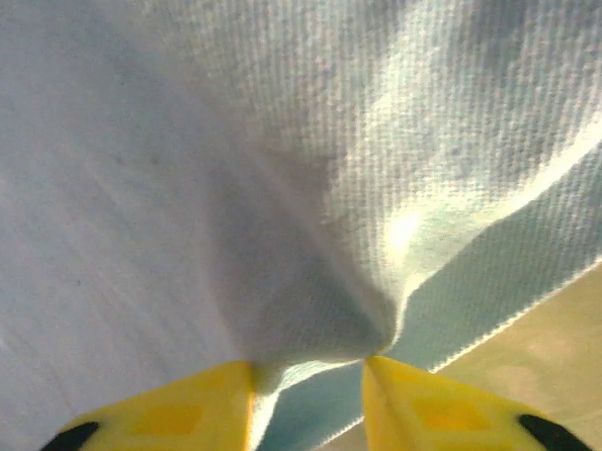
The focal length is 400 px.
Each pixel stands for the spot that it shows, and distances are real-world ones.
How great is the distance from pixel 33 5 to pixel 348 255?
0.118 meters

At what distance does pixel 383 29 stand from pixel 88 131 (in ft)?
0.363

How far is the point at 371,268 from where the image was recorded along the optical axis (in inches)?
3.26

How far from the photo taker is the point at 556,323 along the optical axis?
0.091m

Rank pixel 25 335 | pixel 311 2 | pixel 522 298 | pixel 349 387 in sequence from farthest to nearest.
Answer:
pixel 25 335
pixel 349 387
pixel 522 298
pixel 311 2

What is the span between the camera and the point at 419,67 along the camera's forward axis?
0.065 m

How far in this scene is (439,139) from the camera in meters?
0.070

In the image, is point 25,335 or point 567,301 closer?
point 567,301

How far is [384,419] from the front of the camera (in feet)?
0.224

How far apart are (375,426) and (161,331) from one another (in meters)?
0.131

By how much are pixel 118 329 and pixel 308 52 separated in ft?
0.605

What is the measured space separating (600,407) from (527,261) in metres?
0.048

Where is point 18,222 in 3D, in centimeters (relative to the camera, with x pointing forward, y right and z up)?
(19.2, -13.9, 0.1)

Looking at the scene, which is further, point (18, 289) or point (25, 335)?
point (25, 335)

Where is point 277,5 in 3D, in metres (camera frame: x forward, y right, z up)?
(0.063, -0.004, 0.036)

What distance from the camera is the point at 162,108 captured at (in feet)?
0.364

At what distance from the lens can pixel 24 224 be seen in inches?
7.48

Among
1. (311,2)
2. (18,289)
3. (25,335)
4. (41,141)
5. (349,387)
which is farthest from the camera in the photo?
(25,335)

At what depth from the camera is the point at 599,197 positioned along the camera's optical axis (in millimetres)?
73

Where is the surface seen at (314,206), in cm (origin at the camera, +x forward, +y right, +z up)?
(8.0, 0.3, 0.4)

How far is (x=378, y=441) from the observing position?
7.3 cm

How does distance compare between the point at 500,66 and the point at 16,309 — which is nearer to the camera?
the point at 500,66

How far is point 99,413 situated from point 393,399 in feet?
0.168
